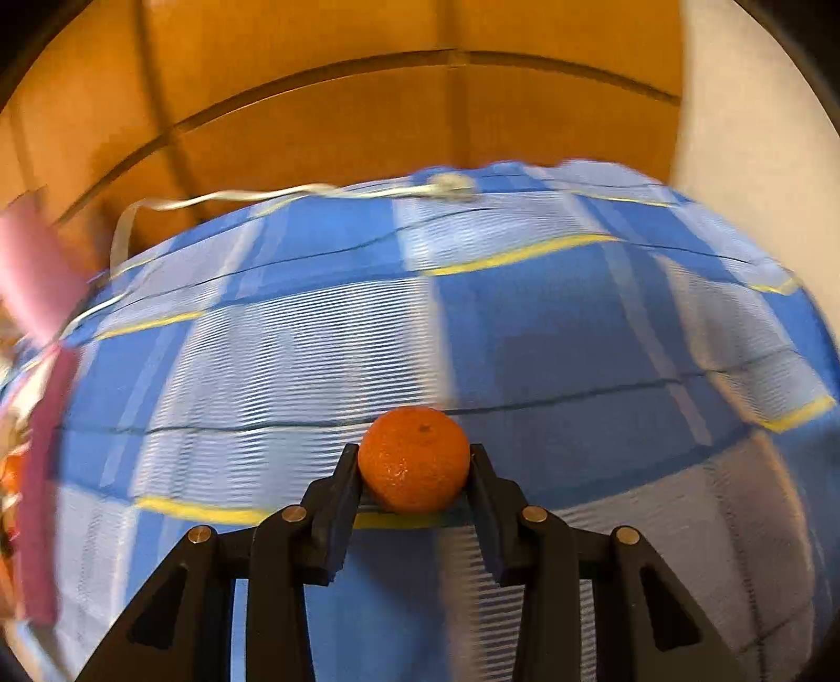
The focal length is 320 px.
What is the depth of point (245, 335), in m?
0.193
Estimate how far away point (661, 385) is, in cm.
13.5
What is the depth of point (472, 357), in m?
0.161
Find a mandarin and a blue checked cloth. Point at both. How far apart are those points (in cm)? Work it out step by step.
Mandarin: pixel (415, 450), depth ≈ 9.6 cm
Blue checked cloth: pixel (634, 363), depth ≈ 14.6 cm
Gap across the image ≈ 12.3 cm
Depth gap = 14.6 - 9.6 = 5.0 cm
Distance = √(gap across the image² + depth gap²) = √(12.3² + 5.0²) = 13.3 cm
